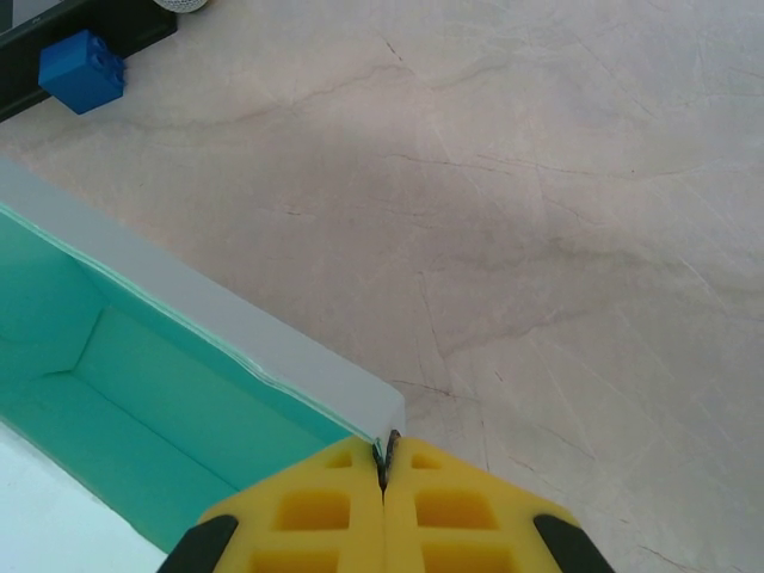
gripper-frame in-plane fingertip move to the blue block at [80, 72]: 20cm to the left, 7cm up
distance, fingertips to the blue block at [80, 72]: 34cm
